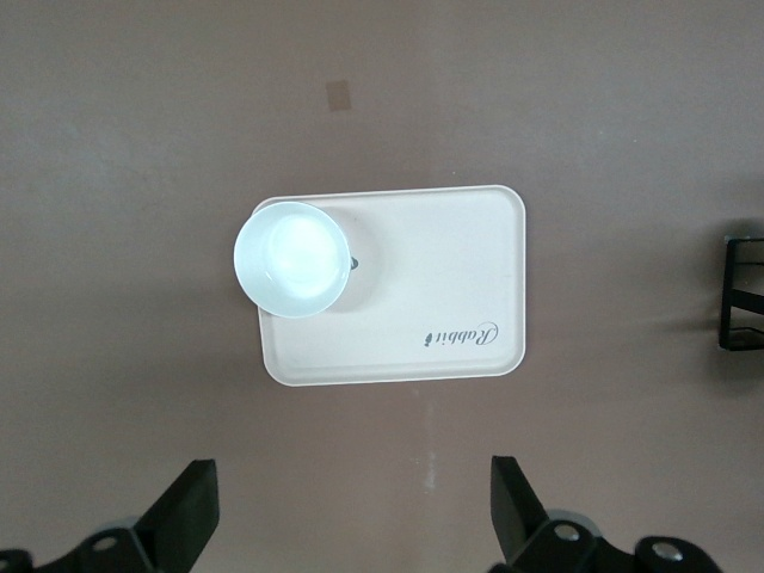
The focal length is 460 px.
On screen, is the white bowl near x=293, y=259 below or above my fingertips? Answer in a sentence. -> In the picture, the white bowl near x=293, y=259 is above the fingertips.
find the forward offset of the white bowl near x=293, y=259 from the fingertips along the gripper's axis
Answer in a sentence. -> Only counting the approach direction, the white bowl near x=293, y=259 is forward of the fingertip plane by 0.354 m.
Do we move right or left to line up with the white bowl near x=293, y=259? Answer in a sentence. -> With respect to the fingers, the white bowl near x=293, y=259 is located on the left.
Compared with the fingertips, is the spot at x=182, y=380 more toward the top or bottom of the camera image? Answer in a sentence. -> The spot at x=182, y=380 is nearer the top of the camera image than the fingertips.
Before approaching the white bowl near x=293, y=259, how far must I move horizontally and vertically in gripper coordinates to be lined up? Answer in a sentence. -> The alignment correction needed for the white bowl near x=293, y=259 in the tool frame is 0.093 m to the left and 0.067 m up.
